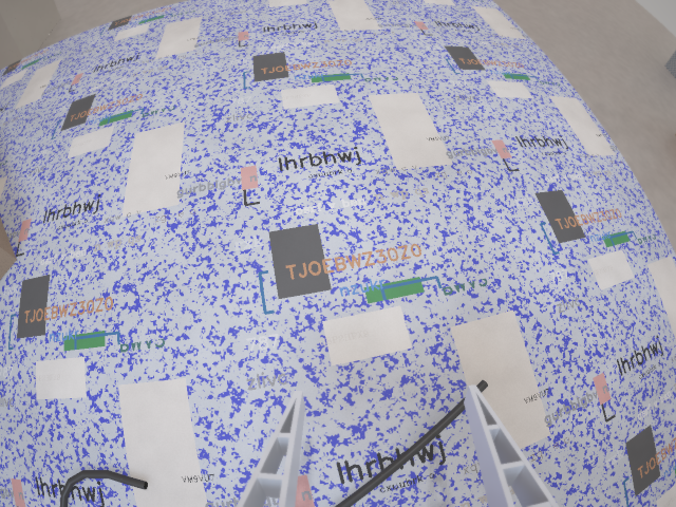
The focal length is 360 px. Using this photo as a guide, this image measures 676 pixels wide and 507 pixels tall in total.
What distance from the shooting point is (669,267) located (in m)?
0.215

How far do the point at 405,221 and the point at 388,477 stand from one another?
0.149 metres

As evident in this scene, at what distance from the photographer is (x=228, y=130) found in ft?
0.816

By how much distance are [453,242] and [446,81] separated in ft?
0.543

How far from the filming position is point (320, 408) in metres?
0.170

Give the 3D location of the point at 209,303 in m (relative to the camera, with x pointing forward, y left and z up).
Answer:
(0.192, 0.072, -0.028)

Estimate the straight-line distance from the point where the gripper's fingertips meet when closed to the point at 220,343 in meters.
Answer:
0.105

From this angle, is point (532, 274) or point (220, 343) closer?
point (220, 343)

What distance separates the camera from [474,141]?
0.836 feet

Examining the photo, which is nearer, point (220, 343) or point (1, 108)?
point (220, 343)

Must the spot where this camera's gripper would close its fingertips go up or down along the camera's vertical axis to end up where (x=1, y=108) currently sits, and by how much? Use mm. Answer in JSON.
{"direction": "up", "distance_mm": 223}

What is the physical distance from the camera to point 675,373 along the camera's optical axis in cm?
17.5

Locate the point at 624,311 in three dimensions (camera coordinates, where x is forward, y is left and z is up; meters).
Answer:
(0.197, -0.204, -0.042)

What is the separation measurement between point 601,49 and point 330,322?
8.319 ft

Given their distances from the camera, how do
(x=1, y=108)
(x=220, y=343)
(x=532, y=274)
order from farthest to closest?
(x=1, y=108), (x=532, y=274), (x=220, y=343)

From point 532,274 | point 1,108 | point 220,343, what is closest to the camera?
point 220,343

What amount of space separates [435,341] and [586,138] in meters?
0.254

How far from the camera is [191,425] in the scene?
0.162m

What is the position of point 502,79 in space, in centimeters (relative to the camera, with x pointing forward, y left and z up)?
(29.7, -15.8, 17.0)

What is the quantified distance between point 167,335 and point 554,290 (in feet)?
0.777

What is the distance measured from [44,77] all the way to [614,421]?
0.629 m

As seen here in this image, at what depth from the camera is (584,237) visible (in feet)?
0.729

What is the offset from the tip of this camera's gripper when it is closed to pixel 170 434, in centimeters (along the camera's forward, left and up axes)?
(4.5, 10.5, -4.5)

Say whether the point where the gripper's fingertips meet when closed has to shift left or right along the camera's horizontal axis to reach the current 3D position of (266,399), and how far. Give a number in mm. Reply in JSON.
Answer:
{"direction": "left", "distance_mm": 53}

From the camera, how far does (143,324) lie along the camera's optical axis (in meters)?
0.184

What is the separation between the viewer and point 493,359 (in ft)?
0.601
